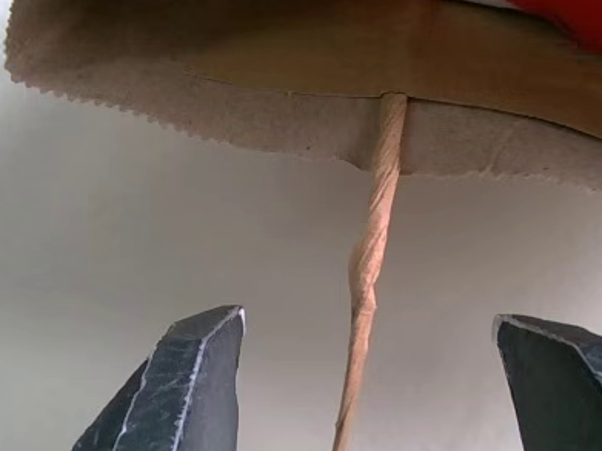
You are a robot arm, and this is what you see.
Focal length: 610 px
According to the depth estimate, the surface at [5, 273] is 14.6cm from the camera.
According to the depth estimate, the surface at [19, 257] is 14.7cm from the camera.
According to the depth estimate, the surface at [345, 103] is 10.4cm from the camera.
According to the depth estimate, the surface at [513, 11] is 13.4cm from the camera.
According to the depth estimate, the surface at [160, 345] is 7.5cm from the camera.
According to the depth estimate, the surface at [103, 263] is 14.2cm from the camera.
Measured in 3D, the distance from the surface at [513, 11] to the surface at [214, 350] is 10.2cm.
